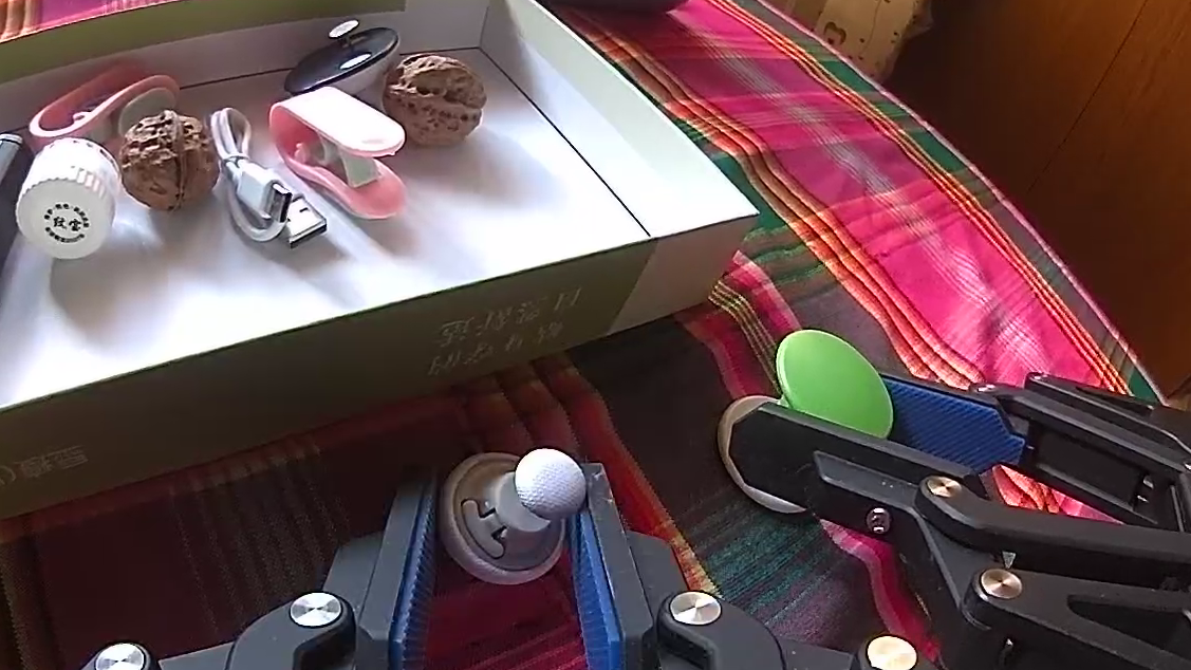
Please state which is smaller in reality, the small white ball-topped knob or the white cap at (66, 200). small white ball-topped knob
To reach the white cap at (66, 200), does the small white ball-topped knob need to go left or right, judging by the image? left
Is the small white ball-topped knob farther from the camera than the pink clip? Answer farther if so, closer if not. closer
